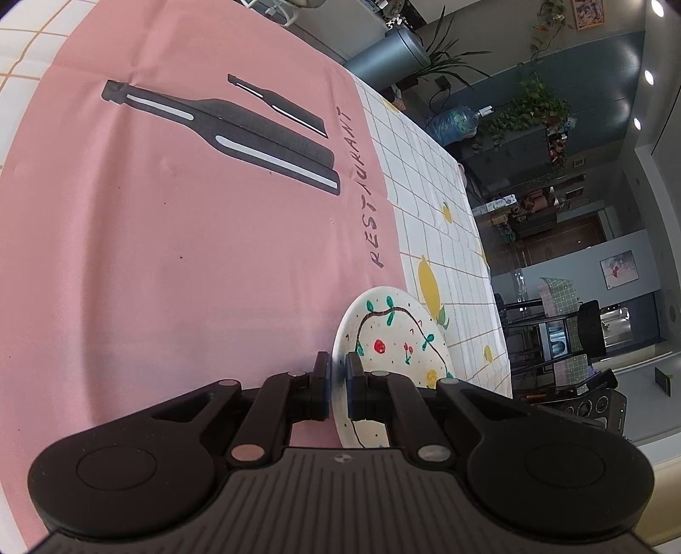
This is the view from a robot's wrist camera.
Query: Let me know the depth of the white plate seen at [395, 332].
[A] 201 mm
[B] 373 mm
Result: A
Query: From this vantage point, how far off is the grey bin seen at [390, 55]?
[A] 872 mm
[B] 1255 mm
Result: B
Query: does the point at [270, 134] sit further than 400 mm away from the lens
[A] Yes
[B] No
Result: B
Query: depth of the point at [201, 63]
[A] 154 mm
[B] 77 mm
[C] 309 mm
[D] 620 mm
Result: A
